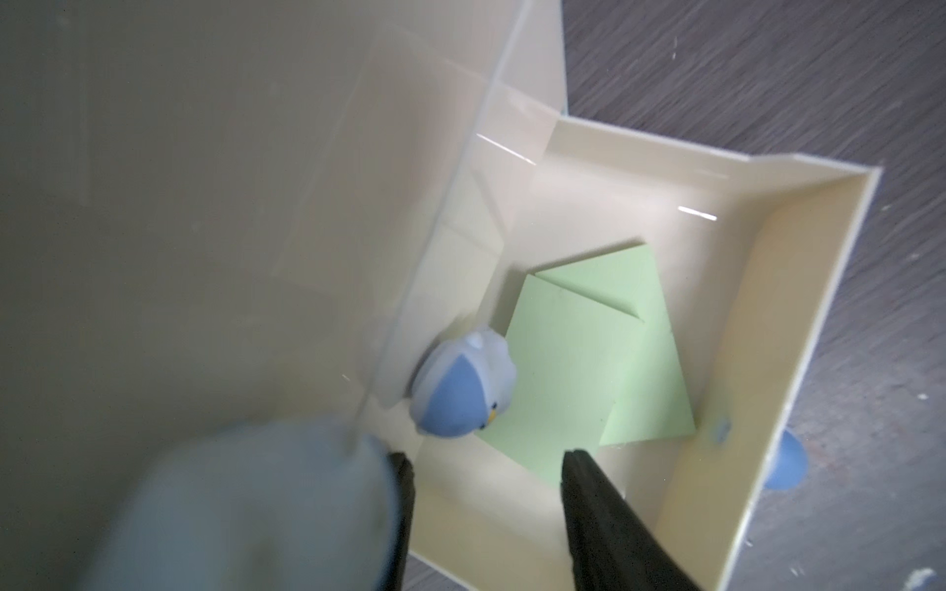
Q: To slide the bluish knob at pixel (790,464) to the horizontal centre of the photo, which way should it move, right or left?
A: Left.
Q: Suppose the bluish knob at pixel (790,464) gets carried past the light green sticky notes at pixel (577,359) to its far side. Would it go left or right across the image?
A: Left.
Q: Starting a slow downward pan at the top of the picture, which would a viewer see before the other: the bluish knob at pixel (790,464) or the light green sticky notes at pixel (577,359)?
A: The light green sticky notes.
